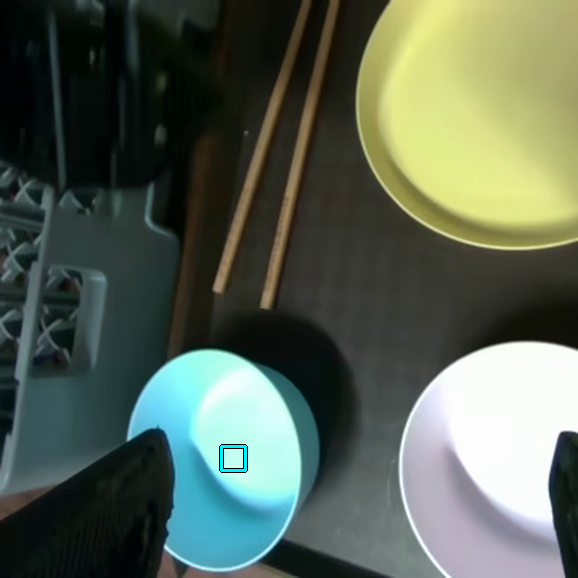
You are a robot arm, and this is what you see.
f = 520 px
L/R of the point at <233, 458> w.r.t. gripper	Left
